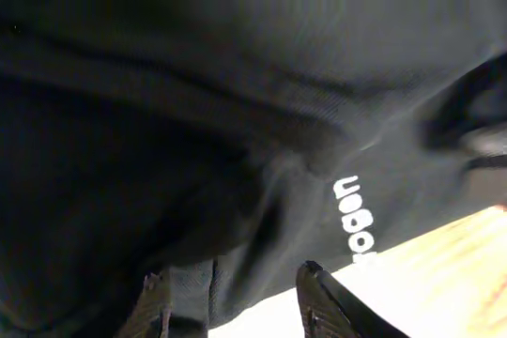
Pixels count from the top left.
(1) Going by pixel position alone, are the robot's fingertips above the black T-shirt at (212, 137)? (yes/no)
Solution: No.
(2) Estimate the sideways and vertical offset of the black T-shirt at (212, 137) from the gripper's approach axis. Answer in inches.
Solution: You'd move 0.3 in to the left and 1.4 in up.
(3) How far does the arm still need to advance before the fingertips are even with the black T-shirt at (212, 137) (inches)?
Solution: Looks like 1.2 in.
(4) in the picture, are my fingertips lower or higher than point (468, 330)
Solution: The fingertips are higher in the picture.
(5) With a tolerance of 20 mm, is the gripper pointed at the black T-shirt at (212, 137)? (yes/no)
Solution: no
